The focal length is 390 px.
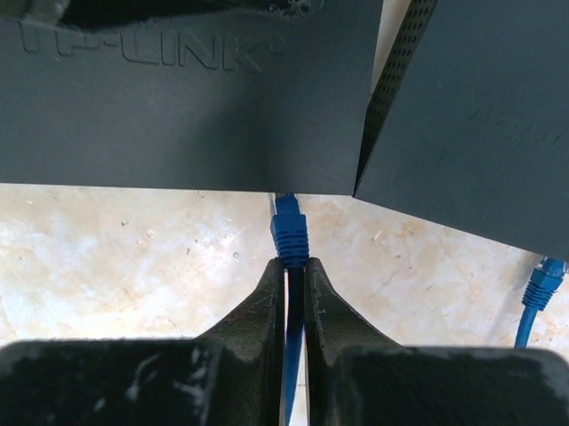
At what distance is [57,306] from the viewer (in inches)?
7.49

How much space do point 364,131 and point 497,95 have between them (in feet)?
0.18

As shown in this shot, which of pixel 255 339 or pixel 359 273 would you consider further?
pixel 359 273

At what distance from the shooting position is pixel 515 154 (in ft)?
0.52

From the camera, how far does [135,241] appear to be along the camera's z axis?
0.18 metres

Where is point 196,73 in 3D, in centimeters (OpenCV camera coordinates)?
(-3.0, -4.7, 13.2)

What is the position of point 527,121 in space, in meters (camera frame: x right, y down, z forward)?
(0.101, -0.038, 0.152)

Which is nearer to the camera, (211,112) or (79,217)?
(211,112)

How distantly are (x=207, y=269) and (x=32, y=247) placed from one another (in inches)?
3.03

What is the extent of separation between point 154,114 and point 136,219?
2.34 inches

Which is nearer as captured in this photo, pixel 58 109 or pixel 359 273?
pixel 58 109

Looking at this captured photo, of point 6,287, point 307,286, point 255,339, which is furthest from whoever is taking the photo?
point 6,287

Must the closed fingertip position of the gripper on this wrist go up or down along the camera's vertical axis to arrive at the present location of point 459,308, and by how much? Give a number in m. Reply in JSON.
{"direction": "down", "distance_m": 0.035}

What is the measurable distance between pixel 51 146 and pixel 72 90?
2.2 centimetres

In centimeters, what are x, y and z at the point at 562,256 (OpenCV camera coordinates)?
(13.8, 2.1, 18.1)

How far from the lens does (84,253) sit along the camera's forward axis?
0.18 m

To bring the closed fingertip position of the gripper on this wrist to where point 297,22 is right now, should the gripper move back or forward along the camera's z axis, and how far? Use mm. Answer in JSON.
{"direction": "back", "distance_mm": 20}

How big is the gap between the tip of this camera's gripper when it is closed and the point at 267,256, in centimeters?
4.6

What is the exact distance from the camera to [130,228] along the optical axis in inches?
7.03

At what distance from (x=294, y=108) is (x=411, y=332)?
15.5 cm

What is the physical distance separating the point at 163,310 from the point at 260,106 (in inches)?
4.63

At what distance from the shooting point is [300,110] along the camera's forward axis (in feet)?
0.46

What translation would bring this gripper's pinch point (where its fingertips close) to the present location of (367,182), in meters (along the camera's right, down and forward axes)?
(0.028, -0.034, 0.006)

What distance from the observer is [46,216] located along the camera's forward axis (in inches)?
6.78

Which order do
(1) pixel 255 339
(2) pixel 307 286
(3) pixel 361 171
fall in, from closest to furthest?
(1) pixel 255 339 → (2) pixel 307 286 → (3) pixel 361 171

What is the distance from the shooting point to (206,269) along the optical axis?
0.19m

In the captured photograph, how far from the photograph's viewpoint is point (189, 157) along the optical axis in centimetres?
14.4
